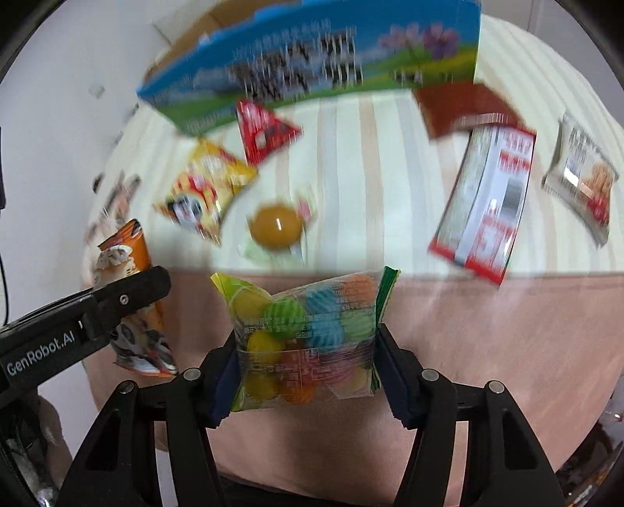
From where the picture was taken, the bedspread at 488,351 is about 136 mm away.
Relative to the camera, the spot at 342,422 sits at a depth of 173 mm.
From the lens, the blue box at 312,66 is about 167 mm away.
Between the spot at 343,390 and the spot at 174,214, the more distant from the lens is the spot at 174,214.
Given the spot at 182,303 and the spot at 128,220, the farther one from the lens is the spot at 128,220.
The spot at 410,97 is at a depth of 173 mm.
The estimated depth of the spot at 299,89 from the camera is 196 mm.
